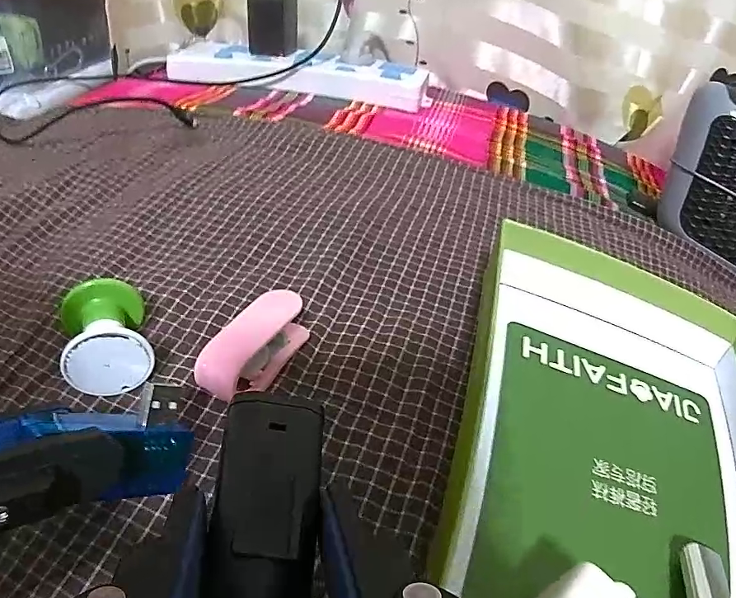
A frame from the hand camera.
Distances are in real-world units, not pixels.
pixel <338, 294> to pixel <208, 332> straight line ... 6.1 centimeters
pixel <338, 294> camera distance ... 22.9 centimeters
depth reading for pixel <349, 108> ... 42.2 centimeters
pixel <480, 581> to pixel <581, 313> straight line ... 14.5 centimeters
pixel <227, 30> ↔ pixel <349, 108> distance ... 25.1 centimeters
